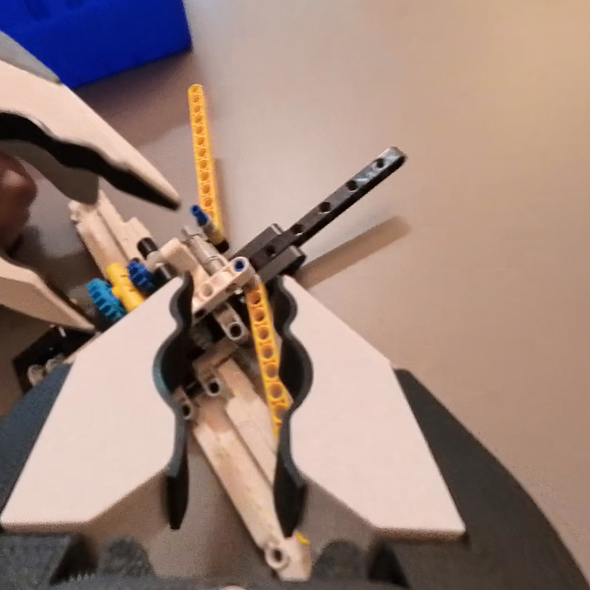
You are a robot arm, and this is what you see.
* **depth at point column 7, row 158:** 20cm.
* **lens-to-point column 266, row 155 distance:** 26cm.
* **deeper of point column 48, row 165 and point column 173, row 297:** Point column 48, row 165.
* **distant one of point column 344, row 563, point column 447, row 334:** Point column 447, row 334.
* **point column 134, row 409 depth (from camera):** 8cm.
